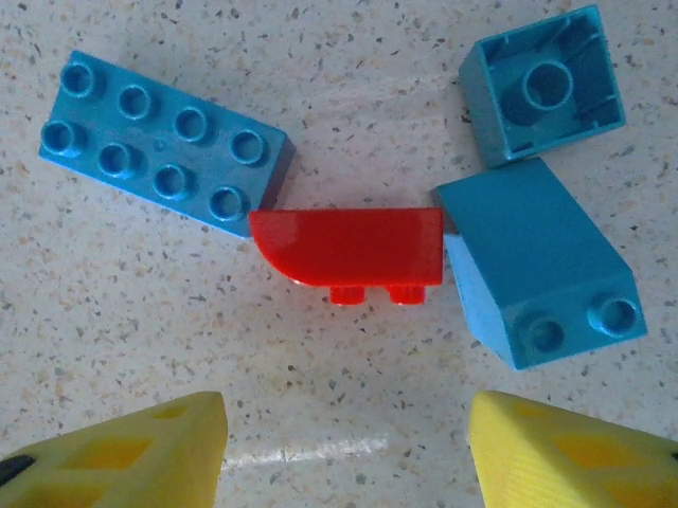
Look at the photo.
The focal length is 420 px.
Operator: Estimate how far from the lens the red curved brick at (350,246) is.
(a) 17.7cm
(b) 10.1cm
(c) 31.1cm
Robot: (b)
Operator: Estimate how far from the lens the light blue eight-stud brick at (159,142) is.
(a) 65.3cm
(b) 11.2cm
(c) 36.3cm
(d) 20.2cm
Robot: (b)
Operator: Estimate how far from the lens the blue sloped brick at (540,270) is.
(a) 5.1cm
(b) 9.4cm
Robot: (b)
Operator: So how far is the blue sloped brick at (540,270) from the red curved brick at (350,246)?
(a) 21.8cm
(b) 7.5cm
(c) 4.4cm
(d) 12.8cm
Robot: (c)
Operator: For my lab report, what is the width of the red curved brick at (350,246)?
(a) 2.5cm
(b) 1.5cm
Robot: (a)
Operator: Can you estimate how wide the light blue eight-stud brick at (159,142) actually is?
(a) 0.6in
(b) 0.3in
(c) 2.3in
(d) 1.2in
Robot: (d)
